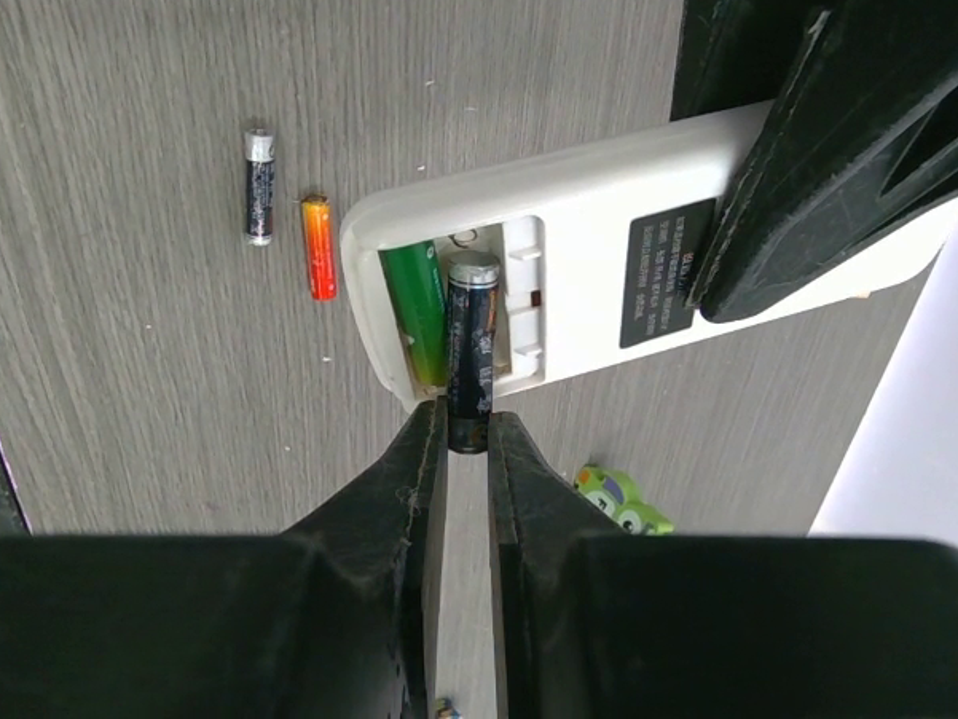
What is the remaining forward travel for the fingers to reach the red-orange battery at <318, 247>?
0.119 m
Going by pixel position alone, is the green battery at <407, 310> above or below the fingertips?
above
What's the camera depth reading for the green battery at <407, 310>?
0.128 m
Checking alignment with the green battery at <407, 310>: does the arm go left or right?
left
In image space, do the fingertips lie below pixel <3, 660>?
no
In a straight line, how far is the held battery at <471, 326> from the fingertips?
0.028 m
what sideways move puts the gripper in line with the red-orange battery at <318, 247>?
0.062 m to the left
